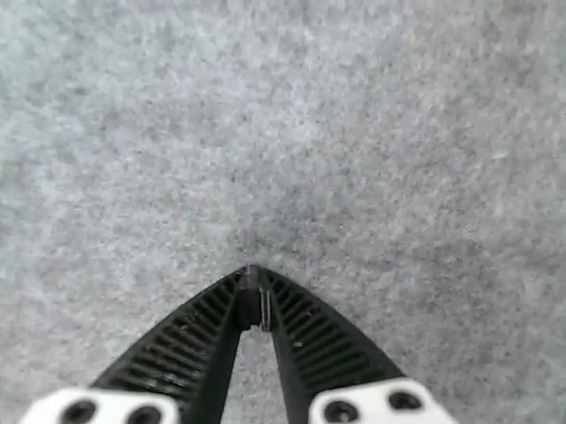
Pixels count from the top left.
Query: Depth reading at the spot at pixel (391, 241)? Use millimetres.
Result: 121mm
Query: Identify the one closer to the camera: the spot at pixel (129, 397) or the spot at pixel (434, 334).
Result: the spot at pixel (129, 397)
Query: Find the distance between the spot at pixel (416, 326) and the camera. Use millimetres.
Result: 125mm
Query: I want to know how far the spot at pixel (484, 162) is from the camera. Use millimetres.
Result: 117mm
